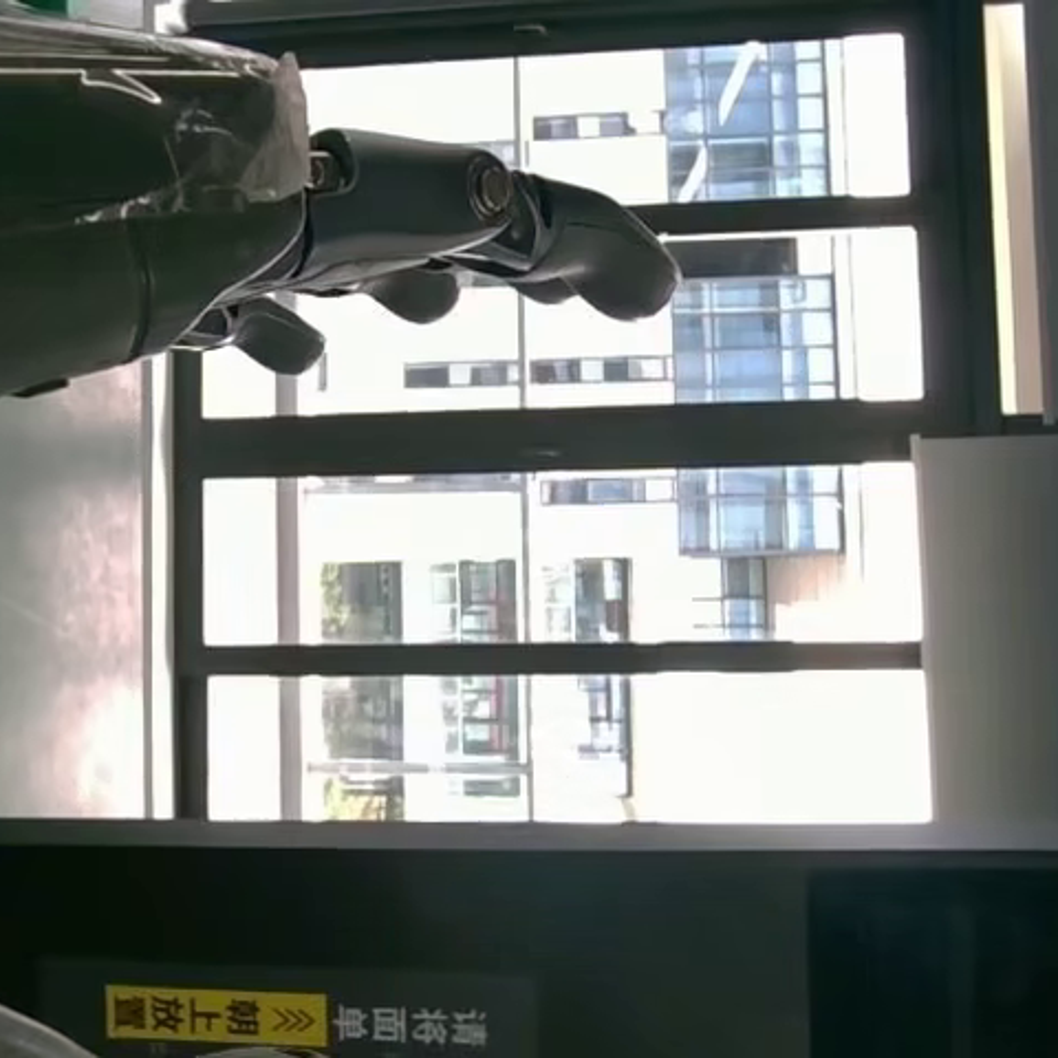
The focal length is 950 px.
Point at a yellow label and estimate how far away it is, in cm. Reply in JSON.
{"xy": [201, 1015], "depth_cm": 35.5}
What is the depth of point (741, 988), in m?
0.335
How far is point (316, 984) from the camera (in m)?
0.351
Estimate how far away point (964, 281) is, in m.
1.789
